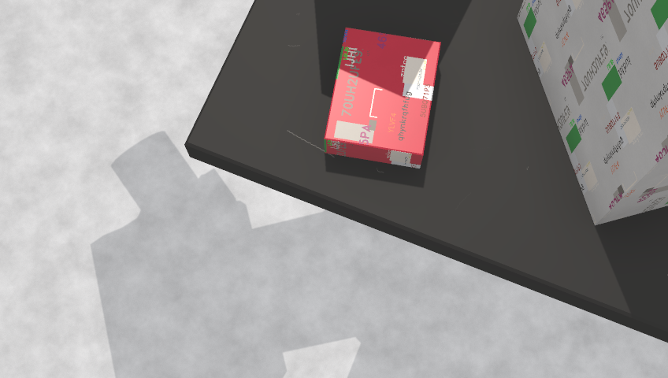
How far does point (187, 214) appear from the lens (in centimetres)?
156.8

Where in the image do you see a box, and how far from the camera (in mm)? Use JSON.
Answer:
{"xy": [382, 98], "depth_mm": 603}

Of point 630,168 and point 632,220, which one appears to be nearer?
point 630,168

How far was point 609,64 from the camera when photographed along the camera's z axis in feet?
1.69

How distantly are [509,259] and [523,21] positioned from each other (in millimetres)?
169

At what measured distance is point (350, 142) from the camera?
1.950 feet

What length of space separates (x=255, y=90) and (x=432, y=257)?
95.3 cm

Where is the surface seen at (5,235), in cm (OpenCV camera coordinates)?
(-55.9, 8.0, 155.8)

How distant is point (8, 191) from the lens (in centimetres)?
158.2

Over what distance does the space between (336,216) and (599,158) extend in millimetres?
1015

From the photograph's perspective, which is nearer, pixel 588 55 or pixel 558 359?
pixel 588 55

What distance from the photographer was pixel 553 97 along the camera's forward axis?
619mm

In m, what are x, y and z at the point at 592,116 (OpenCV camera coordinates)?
(0.158, -0.044, 0.558)

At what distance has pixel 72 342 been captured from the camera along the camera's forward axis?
1502 mm

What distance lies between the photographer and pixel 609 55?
51.1 centimetres

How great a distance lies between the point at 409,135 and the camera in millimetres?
595

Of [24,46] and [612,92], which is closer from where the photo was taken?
[612,92]

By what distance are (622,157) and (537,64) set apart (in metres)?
0.13
